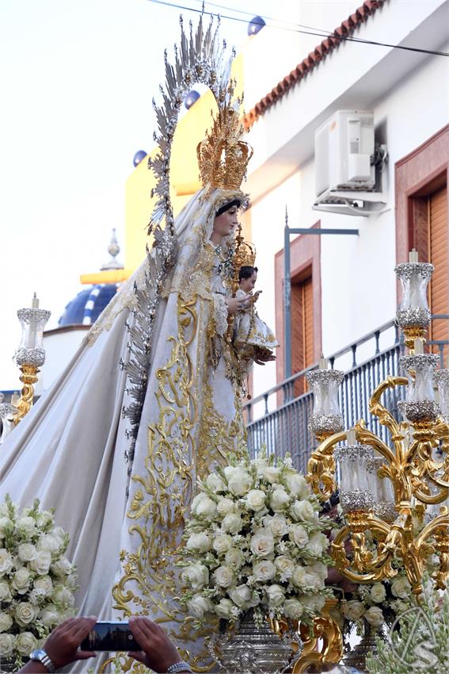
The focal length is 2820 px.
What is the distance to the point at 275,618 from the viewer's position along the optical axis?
8.01 meters

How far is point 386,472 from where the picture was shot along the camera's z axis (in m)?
8.92

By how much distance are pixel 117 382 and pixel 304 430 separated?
12124mm

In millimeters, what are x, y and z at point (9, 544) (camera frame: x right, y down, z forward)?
(-632, 607, 8263)

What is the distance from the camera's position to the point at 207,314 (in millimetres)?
9584

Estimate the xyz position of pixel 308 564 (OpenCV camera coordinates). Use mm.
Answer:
(242, 654, 8116)

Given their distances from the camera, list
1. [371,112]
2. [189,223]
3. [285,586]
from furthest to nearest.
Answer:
[371,112]
[189,223]
[285,586]

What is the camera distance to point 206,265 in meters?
9.77

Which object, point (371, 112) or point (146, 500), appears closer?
point (146, 500)

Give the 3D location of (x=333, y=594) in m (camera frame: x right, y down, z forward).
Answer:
(0.35, 0.81, 8.92)

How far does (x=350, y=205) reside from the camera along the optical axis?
21.7 metres

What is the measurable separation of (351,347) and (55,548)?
38.8 ft

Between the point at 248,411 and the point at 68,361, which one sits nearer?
the point at 68,361

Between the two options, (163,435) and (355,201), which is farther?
(355,201)

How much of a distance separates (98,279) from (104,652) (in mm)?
28841

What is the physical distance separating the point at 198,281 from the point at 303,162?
580 inches

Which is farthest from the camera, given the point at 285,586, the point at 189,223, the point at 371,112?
the point at 371,112

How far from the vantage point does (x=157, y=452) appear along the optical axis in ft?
29.8

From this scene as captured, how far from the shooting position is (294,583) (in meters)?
7.98

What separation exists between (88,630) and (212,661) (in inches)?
90.8

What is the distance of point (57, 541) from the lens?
8395 millimetres

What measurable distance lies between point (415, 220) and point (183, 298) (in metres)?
11.0

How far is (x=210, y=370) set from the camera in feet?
31.9
